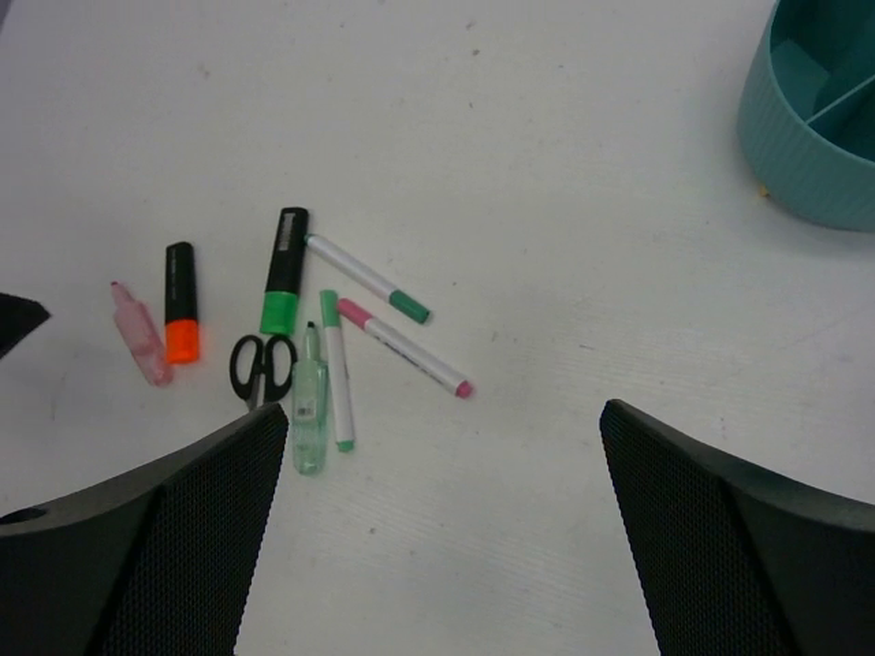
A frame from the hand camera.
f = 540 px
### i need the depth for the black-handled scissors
41.8 cm.

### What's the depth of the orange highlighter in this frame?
44.3 cm.

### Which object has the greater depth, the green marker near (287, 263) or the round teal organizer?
The green marker.

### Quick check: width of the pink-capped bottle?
2.7 cm.

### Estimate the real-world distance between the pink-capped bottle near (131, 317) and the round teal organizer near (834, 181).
50.5 cm.

